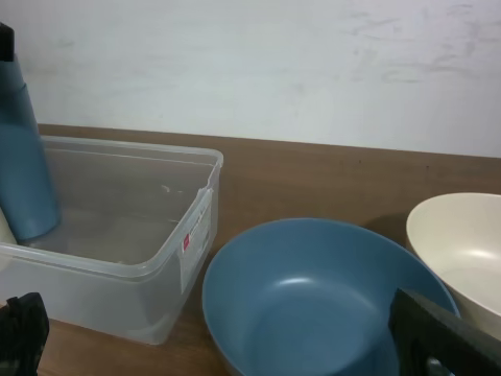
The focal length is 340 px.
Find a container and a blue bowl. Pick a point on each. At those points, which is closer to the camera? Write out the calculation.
Container: pixel (112, 275), depth ≈ 22.4 cm
Blue bowl: pixel (307, 276), depth ≈ 31.2 cm
Compare the depths: 22.4 < 31.2
Answer: container
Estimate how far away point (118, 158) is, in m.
0.396
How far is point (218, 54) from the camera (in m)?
0.579
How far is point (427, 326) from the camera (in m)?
0.078
